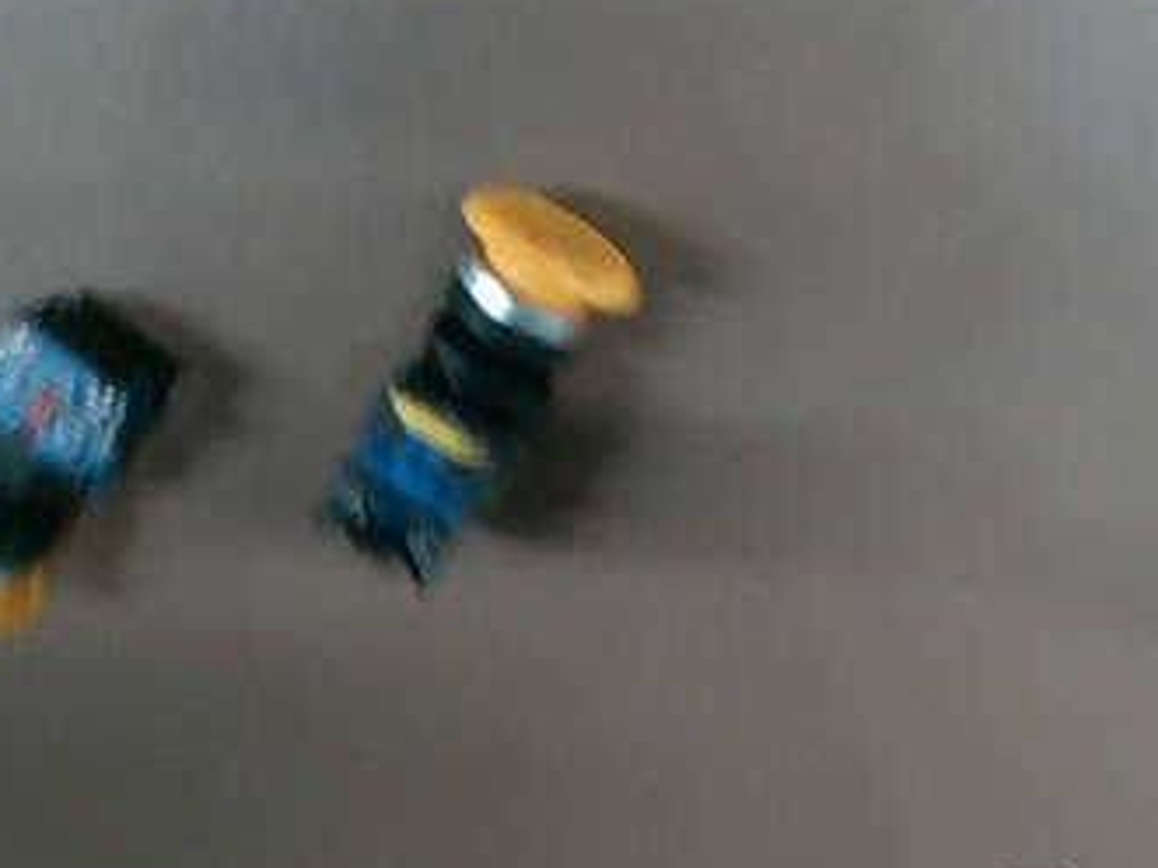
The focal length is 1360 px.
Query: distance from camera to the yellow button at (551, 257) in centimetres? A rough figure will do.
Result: I'd say 27 centimeters.
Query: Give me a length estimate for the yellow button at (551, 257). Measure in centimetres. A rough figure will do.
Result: That's around 4 centimeters.
